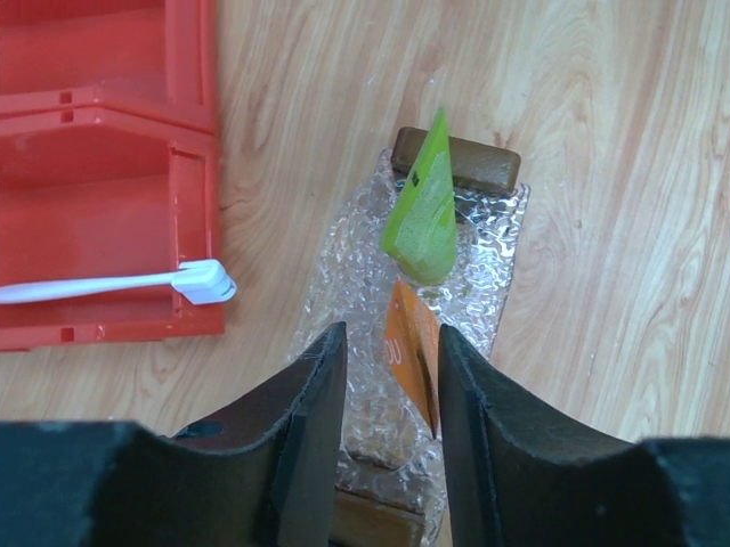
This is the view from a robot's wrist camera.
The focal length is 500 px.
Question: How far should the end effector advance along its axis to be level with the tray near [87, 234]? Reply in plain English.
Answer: The forward distance from the fingertips along the gripper's pointing direction to the tray near [87, 234] is 5.8 in.

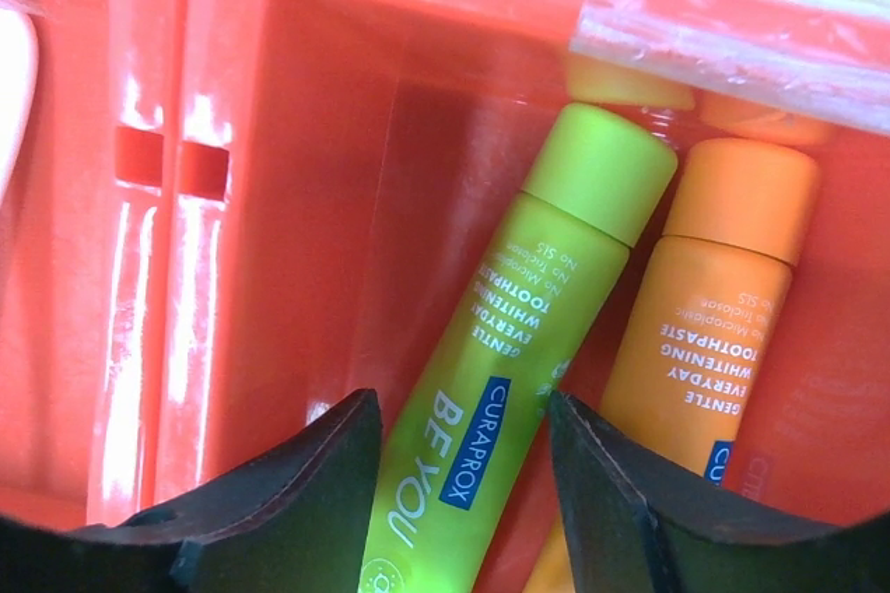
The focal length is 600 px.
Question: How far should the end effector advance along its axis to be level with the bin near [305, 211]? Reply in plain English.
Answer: The forward distance from the fingertips along the gripper's pointing direction to the bin near [305, 211] is 0.5 in.

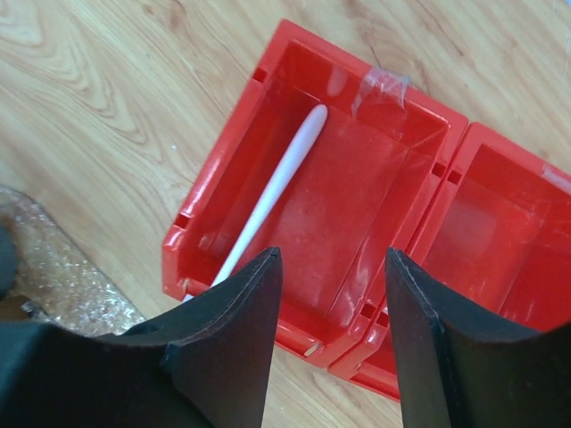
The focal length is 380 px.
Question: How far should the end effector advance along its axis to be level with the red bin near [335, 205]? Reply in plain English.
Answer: The forward distance from the fingertips along the gripper's pointing direction to the red bin near [335, 205] is 4.2 in.

